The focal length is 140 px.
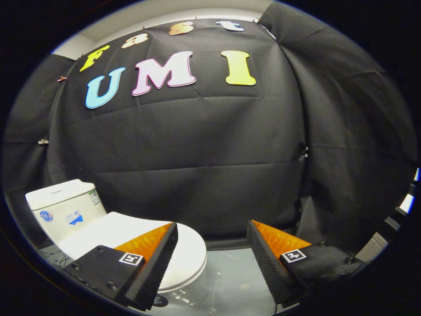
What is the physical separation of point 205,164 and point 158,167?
0.232 metres

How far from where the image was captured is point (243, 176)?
68.7 cm

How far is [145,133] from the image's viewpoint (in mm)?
667

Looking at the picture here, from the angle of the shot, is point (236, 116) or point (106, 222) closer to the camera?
point (106, 222)

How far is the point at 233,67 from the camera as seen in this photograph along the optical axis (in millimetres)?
638

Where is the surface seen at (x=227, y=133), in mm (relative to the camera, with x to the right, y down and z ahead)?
(82, -131, 673)

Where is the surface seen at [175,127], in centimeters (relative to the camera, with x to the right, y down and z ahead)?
(-16.6, -17.2, 66.8)

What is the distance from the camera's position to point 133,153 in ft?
2.206

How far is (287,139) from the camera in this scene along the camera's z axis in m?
0.670

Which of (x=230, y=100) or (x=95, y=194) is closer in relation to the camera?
(x=95, y=194)

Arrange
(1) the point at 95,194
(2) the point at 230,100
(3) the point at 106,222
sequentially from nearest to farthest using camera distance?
(3) the point at 106,222
(1) the point at 95,194
(2) the point at 230,100

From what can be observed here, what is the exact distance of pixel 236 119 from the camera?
0.667 meters

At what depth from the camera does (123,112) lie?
653 millimetres

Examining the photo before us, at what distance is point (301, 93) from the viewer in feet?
2.078

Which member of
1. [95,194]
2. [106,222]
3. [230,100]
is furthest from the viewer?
[230,100]

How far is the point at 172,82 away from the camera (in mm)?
644

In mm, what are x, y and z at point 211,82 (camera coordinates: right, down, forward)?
(4, -443, 649)

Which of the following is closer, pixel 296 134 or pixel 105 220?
pixel 105 220

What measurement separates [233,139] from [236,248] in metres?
0.731

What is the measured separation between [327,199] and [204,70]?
0.996 metres

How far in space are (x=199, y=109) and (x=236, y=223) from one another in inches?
28.05

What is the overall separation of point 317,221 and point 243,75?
100.0 cm

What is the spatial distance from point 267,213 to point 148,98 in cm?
96.8
